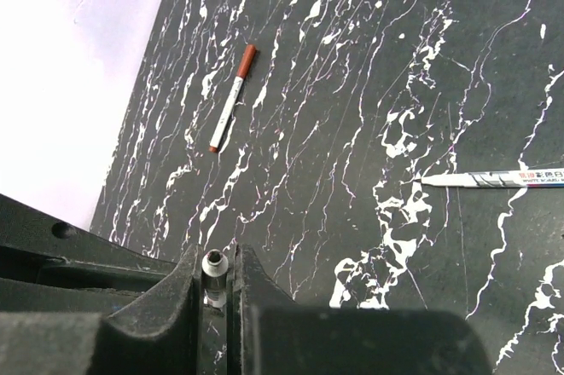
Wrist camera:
Query: Relative to the camera, is the reddish-brown cap at (x=247, y=58) closer or farther than the small grey tube at (x=213, y=263)?
Result: farther
Query: Which lateral direction should the end effector move to get clear of the reddish-brown cap at (x=247, y=58)?
Result: left
Query: For moving the reddish-brown cap at (x=247, y=58) to the small grey tube at (x=213, y=263), state the direction in the image: up or down.
Result: down
